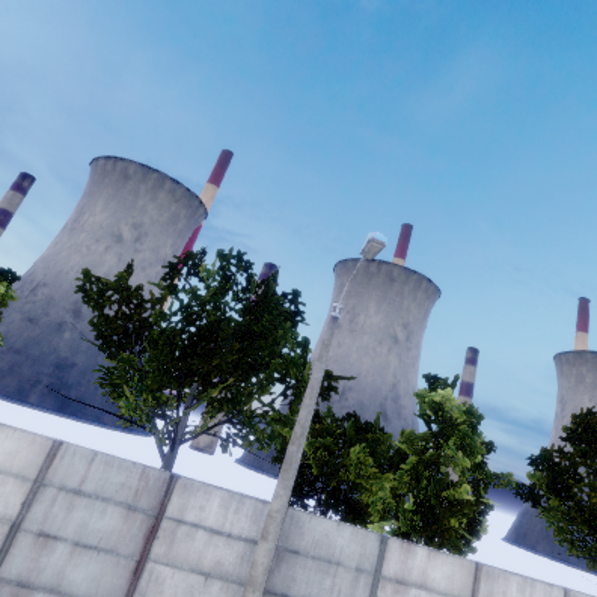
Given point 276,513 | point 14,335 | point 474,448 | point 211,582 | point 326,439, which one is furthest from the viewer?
point 14,335

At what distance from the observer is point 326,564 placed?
13416mm

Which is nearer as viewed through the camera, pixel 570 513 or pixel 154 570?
pixel 154 570

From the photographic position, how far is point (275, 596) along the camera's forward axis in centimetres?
1305

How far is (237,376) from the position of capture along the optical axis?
18.7 m

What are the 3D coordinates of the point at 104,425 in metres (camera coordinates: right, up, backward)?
(-28.71, -18.68, -79.67)

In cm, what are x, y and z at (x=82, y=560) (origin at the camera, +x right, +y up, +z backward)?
(-481, -584, -1245)

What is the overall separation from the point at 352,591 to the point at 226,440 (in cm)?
565

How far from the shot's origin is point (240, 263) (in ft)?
56.2

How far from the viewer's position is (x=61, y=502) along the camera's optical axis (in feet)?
41.3

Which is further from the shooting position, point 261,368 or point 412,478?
point 261,368

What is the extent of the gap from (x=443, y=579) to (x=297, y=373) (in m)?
6.88

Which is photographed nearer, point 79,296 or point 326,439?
point 326,439

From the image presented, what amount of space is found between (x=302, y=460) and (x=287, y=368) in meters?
4.66

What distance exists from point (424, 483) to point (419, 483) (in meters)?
1.04

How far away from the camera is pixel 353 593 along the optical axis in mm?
13406

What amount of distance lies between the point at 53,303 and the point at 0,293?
70908 millimetres

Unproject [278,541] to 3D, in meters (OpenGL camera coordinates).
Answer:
(-0.40, -6.08, -13.31)

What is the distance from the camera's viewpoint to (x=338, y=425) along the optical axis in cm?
2152

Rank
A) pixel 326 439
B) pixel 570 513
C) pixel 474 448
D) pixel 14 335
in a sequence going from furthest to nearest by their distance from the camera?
pixel 14 335
pixel 570 513
pixel 326 439
pixel 474 448

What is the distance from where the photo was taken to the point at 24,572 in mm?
12205

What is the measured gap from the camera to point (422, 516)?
49.7ft

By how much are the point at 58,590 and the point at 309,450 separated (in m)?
8.49
